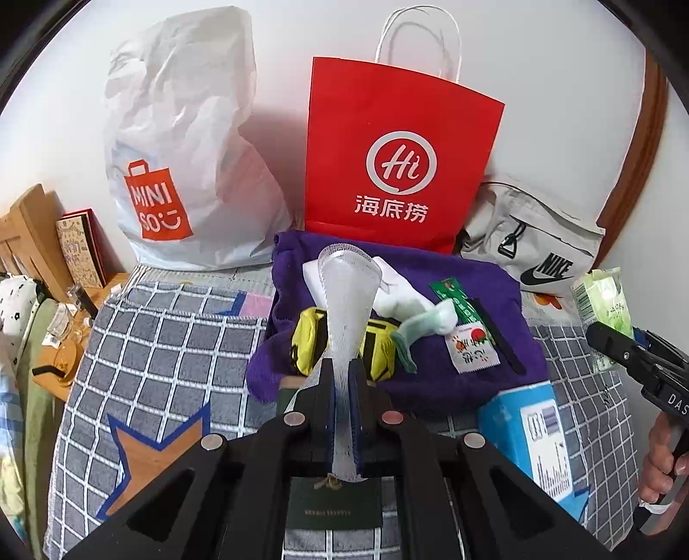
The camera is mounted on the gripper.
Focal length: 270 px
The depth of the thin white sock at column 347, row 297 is 5.2in.
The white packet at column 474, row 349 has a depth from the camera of 11.3in.
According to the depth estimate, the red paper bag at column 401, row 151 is 10.5in from the camera.
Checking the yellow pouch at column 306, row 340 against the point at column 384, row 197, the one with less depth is the yellow pouch at column 306, row 340.
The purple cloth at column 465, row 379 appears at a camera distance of 9.7in.
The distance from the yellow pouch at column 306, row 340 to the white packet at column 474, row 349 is 7.9in.
